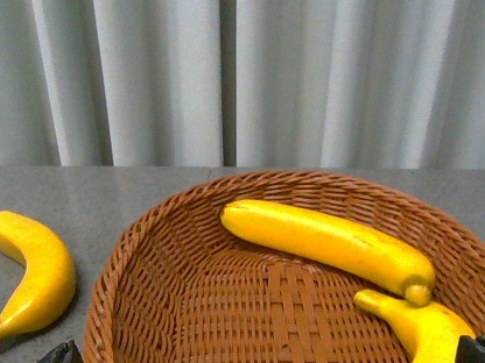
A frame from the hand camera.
To get the bright yellow banana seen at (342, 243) over to the wicker basket seen at (233, 354), would it have to go right or left in the image? Return JSON. -> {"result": "left"}
To increase the distance from the wicker basket seen at (233, 354), which vertical direction in the image should the gripper take? Return JSON. -> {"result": "up"}
